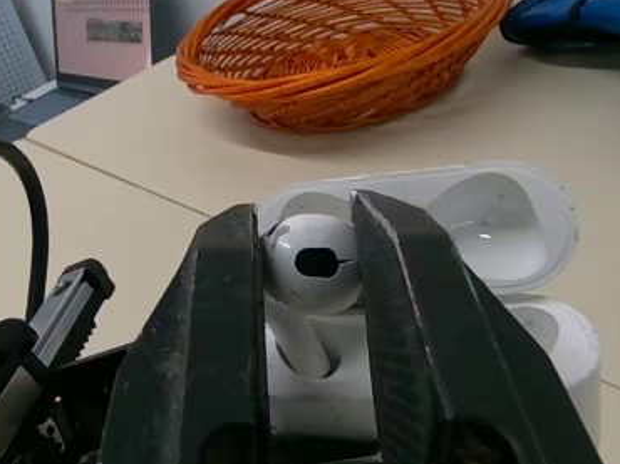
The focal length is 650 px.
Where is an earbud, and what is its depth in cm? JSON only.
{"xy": [310, 250], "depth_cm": 9.1}
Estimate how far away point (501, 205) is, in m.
0.11
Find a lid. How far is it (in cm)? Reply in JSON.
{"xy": [508, 216], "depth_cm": 10.6}
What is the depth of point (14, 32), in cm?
145.0
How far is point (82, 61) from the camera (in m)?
1.08
